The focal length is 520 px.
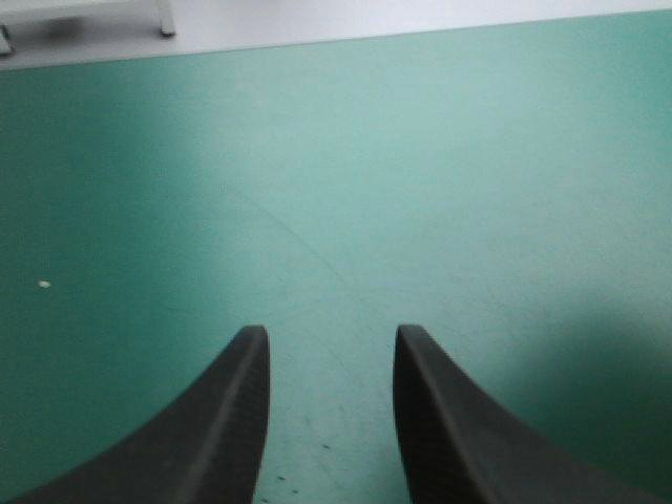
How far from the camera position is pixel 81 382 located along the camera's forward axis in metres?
0.320

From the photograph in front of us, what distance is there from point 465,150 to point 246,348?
409mm

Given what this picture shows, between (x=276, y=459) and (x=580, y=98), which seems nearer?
(x=276, y=459)

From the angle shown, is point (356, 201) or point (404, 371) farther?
point (356, 201)

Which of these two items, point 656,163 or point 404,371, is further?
point 656,163

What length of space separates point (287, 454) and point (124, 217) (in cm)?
22.0

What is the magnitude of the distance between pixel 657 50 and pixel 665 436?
460mm

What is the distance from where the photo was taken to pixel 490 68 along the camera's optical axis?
1.839 ft

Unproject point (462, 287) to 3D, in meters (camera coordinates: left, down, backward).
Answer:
(-0.096, 0.045, -0.381)

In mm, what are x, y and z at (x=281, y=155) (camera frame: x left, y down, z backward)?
(44, -62, -460)

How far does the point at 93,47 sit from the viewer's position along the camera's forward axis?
6.214 feet

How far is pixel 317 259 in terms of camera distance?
1.277ft

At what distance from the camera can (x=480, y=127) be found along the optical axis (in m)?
0.498

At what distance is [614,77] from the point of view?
560mm

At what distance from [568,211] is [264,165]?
0.259 metres

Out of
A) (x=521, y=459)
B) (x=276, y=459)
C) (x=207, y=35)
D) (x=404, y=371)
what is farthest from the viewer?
(x=207, y=35)

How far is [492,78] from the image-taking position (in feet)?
1.803

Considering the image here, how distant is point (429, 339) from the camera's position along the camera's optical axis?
10.6cm

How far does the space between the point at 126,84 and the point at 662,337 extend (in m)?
0.505

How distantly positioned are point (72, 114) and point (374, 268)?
314mm

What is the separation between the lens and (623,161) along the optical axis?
1.563 feet

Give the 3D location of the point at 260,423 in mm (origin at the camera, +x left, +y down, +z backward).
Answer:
(15, 41, -107)

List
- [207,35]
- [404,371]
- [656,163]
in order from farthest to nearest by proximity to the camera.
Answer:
[207,35] > [656,163] > [404,371]
